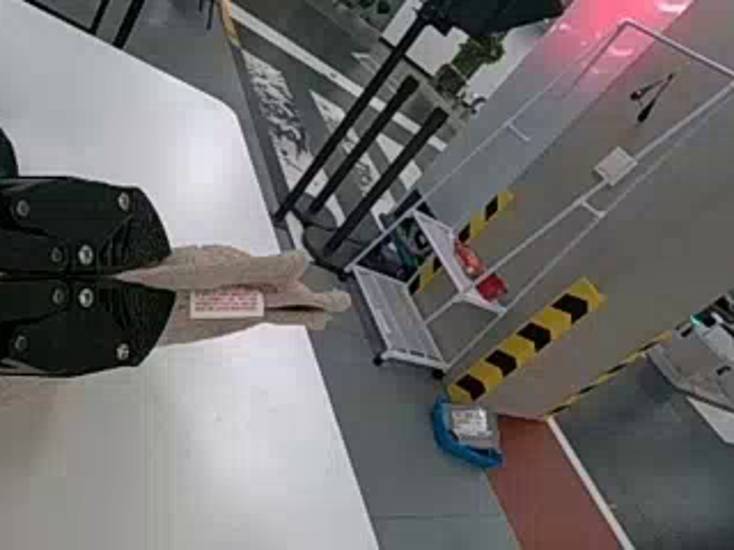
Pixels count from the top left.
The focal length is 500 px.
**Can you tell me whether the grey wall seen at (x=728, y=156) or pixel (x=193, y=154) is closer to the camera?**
Pixel (x=193, y=154)

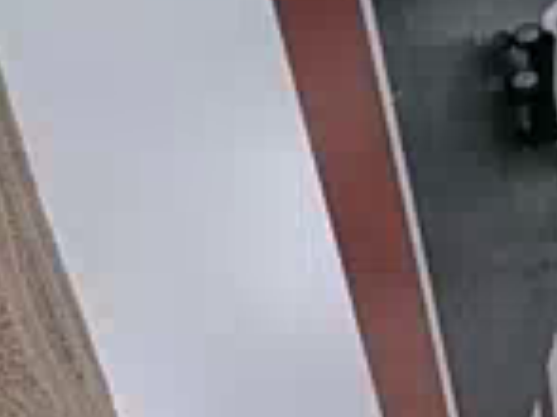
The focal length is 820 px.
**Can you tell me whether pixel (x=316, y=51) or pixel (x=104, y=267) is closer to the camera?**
Pixel (x=104, y=267)

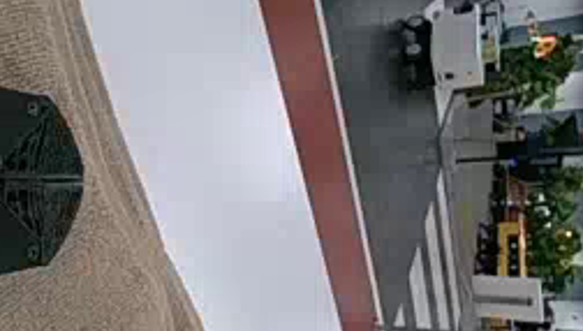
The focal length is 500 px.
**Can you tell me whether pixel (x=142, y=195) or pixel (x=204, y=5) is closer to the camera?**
Pixel (x=142, y=195)

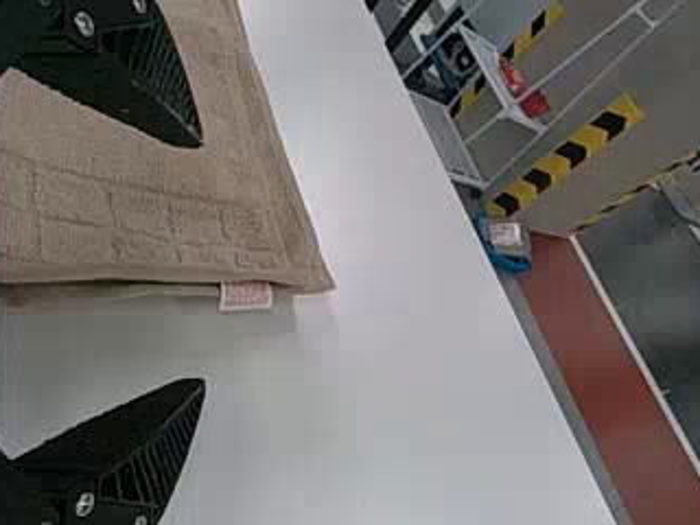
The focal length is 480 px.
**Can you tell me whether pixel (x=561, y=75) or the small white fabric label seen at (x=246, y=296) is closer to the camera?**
The small white fabric label seen at (x=246, y=296)

